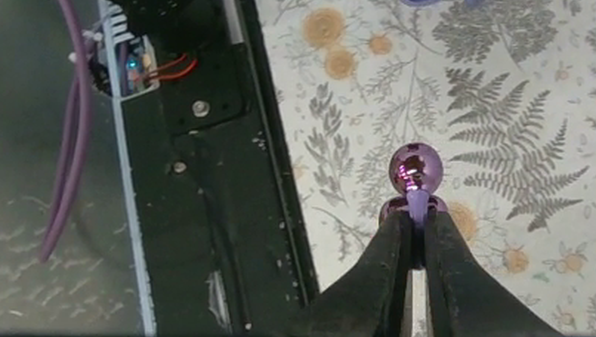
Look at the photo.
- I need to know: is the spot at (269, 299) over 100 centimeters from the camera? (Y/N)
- N.
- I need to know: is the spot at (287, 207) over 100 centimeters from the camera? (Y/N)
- N.
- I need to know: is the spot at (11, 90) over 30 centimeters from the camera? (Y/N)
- Y.
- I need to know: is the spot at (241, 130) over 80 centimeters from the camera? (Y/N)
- N.
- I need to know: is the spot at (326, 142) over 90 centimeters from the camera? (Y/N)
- N.
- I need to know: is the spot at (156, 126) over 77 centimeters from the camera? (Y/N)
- N.
